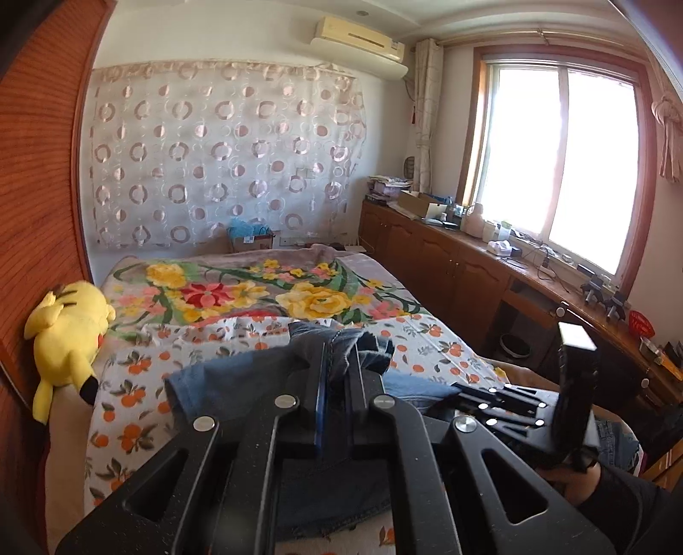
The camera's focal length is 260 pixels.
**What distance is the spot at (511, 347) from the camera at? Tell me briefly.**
1.37 m from the camera.

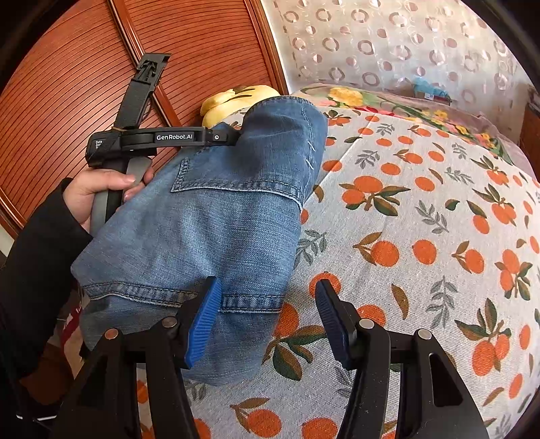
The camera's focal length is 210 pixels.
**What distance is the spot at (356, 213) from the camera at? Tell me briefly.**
0.15 m from the camera.

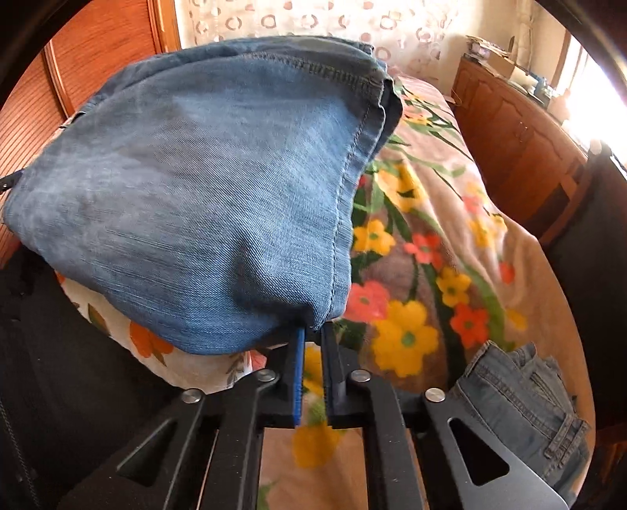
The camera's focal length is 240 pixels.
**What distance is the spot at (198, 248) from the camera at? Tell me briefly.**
0.08 m from the camera.

